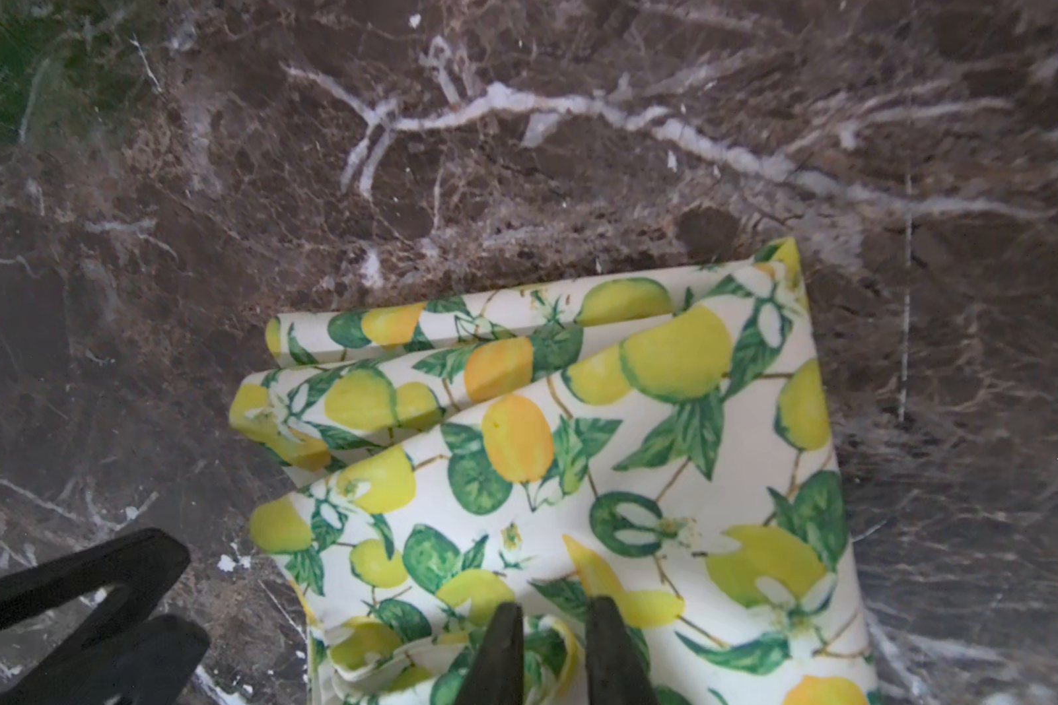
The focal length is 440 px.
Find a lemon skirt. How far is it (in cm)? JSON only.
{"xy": [545, 447], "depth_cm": 11.2}
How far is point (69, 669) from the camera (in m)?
0.094
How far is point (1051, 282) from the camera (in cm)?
10.3
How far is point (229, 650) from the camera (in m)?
0.208
